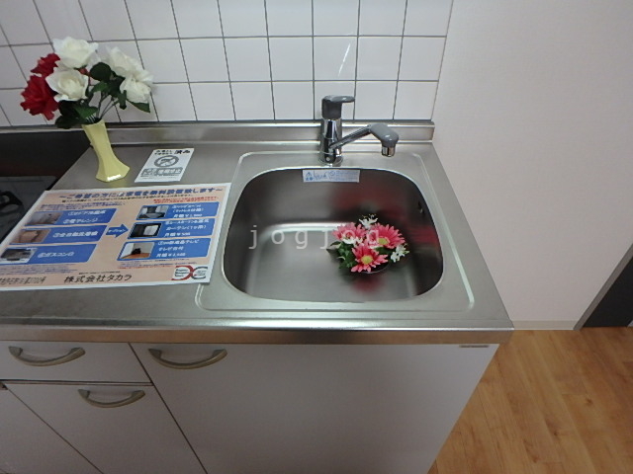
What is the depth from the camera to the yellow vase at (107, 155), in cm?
85.5
